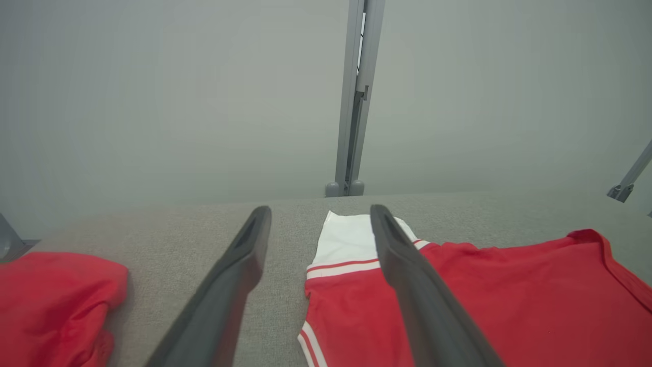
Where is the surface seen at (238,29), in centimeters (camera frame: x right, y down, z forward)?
(-17.8, -33.9, 50.3)

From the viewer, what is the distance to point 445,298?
6.5cm

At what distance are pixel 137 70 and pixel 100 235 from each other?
0.380 meters

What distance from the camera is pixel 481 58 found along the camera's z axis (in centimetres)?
59.6

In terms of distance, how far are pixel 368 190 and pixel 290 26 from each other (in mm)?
476

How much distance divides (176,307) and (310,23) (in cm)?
55.4

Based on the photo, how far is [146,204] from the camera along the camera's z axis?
0.685m

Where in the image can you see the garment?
(496,292)

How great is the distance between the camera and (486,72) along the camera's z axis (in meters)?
0.614

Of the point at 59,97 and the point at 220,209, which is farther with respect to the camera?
the point at 59,97

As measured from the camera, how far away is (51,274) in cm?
22.5

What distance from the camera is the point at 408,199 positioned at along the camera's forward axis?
0.451 metres

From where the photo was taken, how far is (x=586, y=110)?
69.2 cm

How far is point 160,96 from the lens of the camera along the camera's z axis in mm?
550

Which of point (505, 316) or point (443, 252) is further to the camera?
point (443, 252)

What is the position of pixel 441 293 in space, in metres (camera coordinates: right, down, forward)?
(0.031, 0.027, 0.066)

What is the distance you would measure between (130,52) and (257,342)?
0.615m

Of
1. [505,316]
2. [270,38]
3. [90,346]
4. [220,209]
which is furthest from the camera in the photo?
[270,38]
